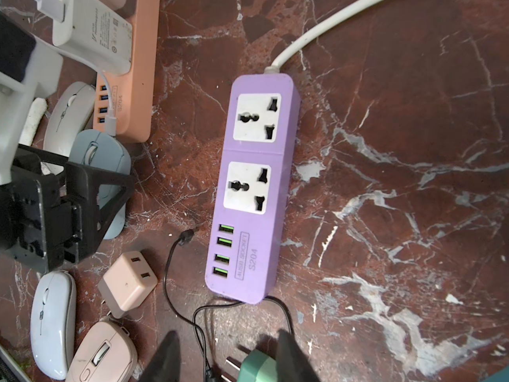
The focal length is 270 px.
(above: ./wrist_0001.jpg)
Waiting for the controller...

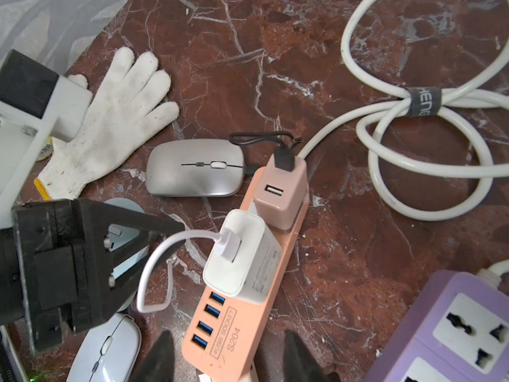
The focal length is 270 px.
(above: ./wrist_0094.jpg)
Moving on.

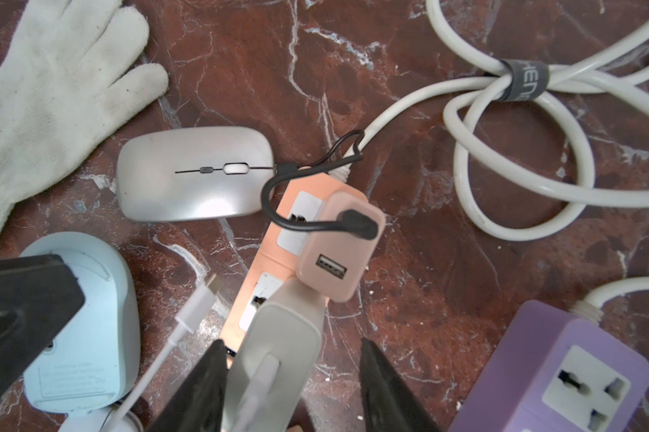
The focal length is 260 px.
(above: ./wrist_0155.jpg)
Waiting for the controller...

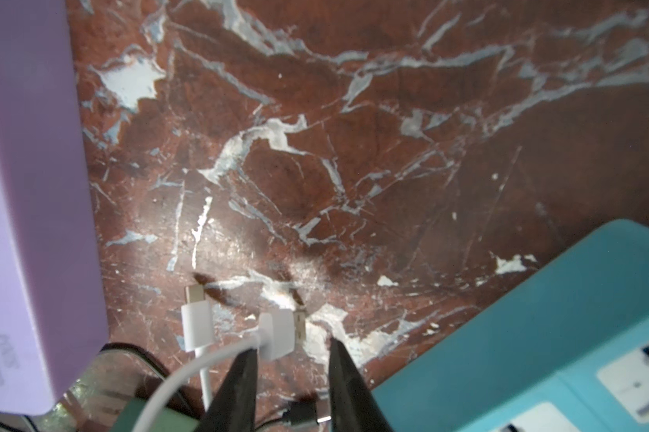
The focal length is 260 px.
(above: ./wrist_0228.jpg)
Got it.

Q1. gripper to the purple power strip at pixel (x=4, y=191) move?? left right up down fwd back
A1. left by 79 mm / up by 58 mm / forward by 2 mm

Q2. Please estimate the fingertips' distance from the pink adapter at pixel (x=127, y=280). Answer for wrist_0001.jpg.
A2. 180 mm

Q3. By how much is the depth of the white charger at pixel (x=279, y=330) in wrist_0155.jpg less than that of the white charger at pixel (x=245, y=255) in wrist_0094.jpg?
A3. 61 mm

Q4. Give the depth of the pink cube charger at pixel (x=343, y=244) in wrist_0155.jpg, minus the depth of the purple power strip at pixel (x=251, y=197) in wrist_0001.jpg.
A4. -91 mm

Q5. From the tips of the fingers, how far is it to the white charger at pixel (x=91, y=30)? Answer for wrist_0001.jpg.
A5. 241 mm

